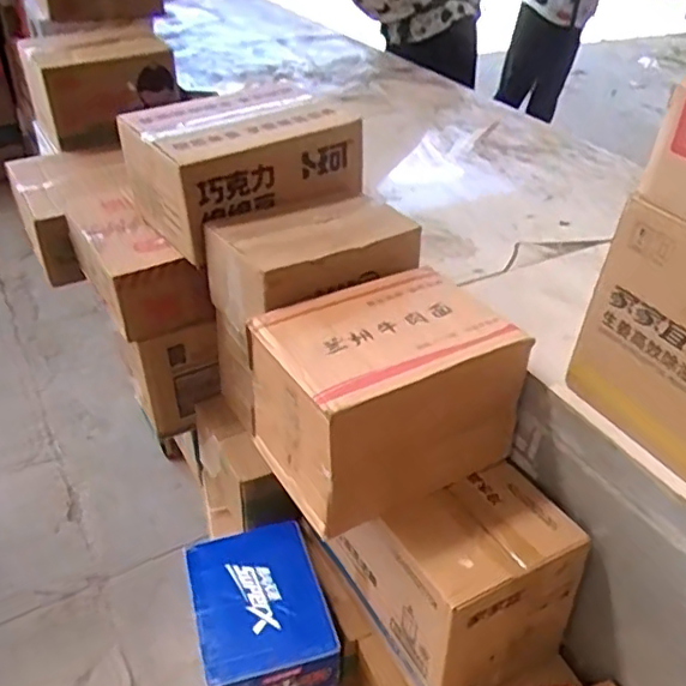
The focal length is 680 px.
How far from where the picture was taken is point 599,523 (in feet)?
3.142

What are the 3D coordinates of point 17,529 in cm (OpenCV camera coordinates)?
(-79.8, 45.7, 167.7)

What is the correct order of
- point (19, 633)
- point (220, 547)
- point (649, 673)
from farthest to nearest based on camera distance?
point (19, 633)
point (220, 547)
point (649, 673)

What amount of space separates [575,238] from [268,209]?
617mm

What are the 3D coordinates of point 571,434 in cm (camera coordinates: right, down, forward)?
(31.8, 12.8, 95.2)

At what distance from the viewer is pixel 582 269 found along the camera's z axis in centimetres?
125.3

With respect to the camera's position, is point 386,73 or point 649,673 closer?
point 649,673

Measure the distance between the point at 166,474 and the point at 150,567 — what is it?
0.858 ft

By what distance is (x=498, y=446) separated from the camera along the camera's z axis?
1.022 m

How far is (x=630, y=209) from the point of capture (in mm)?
805

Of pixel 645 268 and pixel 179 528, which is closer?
pixel 645 268

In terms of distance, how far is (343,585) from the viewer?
1153 millimetres

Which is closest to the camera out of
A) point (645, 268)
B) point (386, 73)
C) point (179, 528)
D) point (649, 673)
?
point (645, 268)

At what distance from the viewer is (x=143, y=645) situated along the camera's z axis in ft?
5.141

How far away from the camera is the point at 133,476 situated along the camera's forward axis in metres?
1.802

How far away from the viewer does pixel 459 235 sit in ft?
4.349

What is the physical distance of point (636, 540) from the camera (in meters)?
0.903

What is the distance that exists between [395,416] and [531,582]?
0.956ft

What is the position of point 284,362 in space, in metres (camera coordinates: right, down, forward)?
(-0.075, 0.025, 0.880)

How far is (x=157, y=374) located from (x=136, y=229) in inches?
11.10

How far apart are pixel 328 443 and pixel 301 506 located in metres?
0.213

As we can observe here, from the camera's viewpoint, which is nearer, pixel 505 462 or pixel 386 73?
pixel 505 462

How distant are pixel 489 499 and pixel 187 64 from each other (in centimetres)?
179.6
